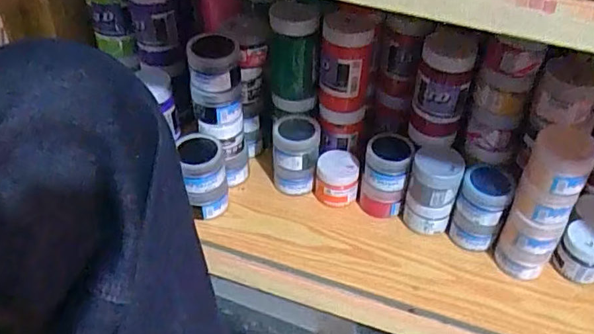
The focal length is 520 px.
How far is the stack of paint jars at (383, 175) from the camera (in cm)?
67.2
